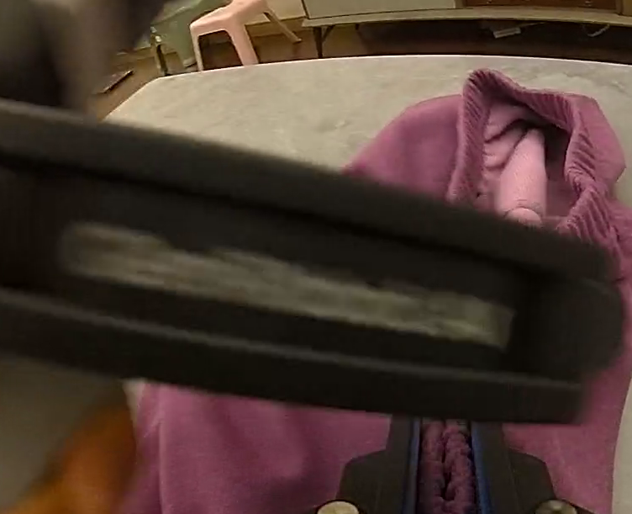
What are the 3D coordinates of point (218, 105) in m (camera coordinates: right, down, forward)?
(-0.134, -0.197, 0.665)

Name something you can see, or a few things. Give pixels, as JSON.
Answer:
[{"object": "garment", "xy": [518, 203]}, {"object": "pink chair", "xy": [236, 1]}]

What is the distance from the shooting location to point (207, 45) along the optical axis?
235.8 cm

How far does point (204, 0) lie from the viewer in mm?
2332

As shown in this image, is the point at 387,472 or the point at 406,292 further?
the point at 387,472

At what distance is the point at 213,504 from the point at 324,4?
1.836m

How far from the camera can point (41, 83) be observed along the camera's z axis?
5.5cm

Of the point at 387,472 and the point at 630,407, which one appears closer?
the point at 387,472

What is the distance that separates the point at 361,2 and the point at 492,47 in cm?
46.8

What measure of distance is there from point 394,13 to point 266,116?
122.9 centimetres

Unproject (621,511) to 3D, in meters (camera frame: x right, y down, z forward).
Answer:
(0.125, 0.110, 0.176)

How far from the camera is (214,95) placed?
704mm

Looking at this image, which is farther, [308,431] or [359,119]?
[359,119]

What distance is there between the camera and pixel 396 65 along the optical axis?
1.871 feet

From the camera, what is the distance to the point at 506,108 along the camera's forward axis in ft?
0.936

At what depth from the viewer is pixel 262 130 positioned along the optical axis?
1.825ft

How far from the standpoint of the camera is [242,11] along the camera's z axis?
6.616ft

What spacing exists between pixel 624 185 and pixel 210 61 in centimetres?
235.8
